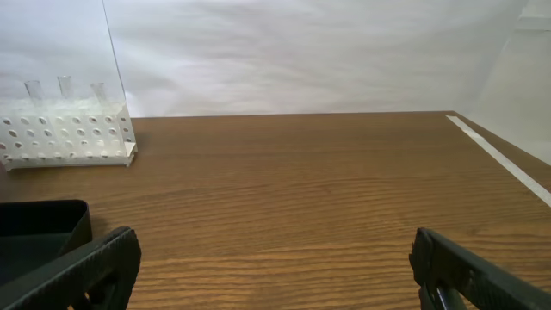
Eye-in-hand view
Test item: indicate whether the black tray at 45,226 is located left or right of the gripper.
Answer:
left
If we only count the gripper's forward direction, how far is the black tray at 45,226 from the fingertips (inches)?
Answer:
5.2in
